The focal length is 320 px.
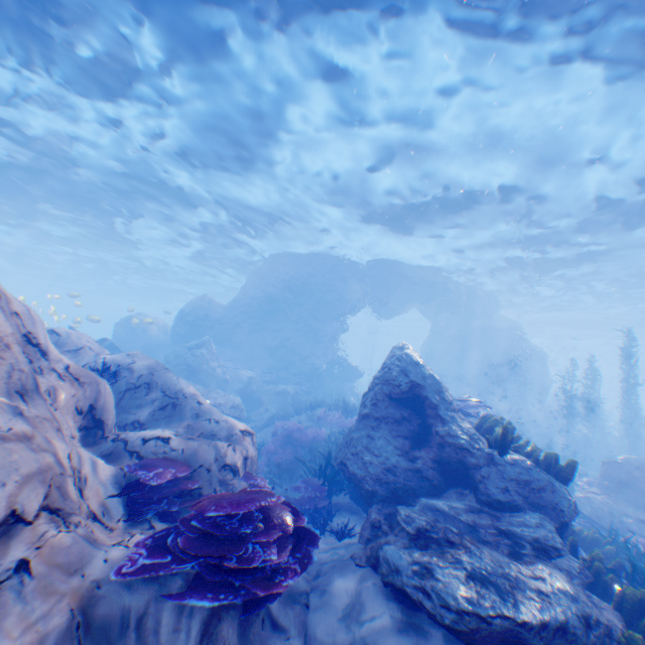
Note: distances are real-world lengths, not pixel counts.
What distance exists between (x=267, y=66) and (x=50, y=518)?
1181 centimetres

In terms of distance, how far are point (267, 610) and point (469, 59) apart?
12.8m

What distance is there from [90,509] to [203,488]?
71.6 inches

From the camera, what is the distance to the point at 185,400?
7.55 m

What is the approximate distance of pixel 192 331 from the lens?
23.0 m

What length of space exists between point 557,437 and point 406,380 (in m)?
20.9

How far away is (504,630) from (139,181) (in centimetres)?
2117

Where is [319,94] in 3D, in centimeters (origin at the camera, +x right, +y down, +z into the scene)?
(-8, -750, 1059)

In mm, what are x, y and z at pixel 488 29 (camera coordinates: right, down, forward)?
(4185, -7390, 8141)

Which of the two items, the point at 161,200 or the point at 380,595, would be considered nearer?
the point at 380,595

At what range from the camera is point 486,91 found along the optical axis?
9828 mm

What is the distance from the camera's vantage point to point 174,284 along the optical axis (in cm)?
4166

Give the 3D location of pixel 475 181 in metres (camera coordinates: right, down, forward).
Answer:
(6.72, -6.19, 14.20)

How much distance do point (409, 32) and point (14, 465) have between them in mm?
11664

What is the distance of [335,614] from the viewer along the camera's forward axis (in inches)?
158

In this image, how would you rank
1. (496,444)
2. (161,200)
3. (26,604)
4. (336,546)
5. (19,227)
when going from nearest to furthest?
(26,604) < (336,546) < (496,444) < (161,200) < (19,227)

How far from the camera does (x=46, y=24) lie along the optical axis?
365 inches

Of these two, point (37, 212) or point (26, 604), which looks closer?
point (26, 604)

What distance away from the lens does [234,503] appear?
3.54m

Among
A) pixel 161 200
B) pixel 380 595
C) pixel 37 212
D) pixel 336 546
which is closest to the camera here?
pixel 380 595

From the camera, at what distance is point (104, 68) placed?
34.5 feet

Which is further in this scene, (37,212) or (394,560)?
(37,212)

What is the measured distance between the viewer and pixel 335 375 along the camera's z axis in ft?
86.1
